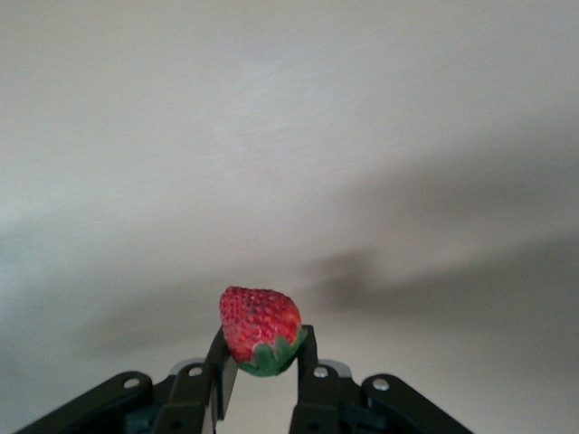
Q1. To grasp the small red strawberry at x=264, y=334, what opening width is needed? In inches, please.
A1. ~1.3in.

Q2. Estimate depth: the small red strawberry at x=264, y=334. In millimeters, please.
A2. ~126mm.

